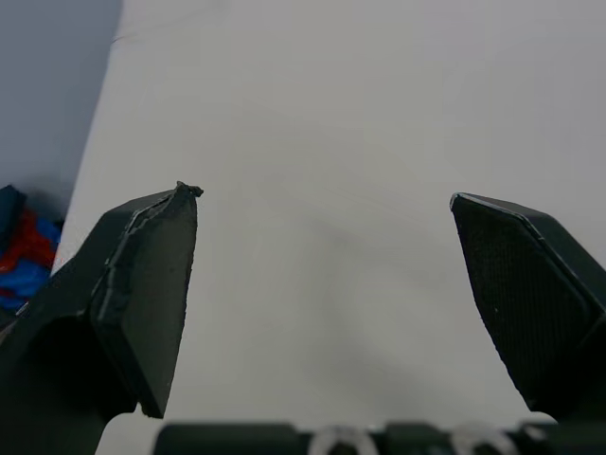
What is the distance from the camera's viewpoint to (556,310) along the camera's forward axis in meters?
0.061

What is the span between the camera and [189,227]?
0.091 metres

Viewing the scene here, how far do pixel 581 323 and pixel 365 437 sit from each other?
0.037m

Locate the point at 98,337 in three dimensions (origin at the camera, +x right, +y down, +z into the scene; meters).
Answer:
(-0.029, 0.016, 0.054)

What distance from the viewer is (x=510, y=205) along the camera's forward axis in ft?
0.260

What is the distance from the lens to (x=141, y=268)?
61mm

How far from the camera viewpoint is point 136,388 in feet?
0.200

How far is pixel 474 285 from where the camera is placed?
8.8cm

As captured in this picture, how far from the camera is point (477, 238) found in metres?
0.086

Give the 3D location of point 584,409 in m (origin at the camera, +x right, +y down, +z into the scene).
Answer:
(0.045, 0.029, 0.058)

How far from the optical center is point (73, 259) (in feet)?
0.199

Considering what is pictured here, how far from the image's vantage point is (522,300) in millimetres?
69

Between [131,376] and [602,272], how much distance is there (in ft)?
0.255

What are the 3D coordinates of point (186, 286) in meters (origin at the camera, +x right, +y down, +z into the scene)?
(-0.026, 0.014, 0.086)

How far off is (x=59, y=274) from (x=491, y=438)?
0.224 ft
